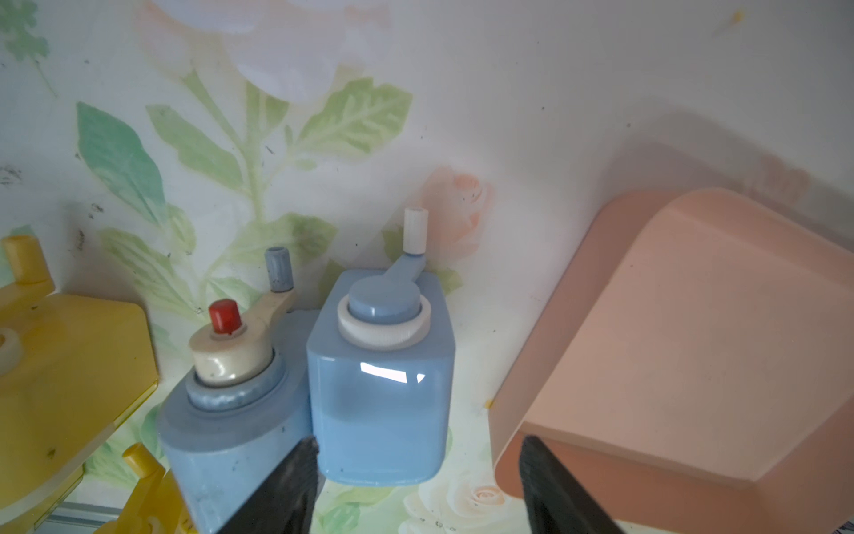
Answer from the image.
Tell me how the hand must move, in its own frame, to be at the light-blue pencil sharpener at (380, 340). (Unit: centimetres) left by 1.4 / up by 2.3 / forward by 2.1
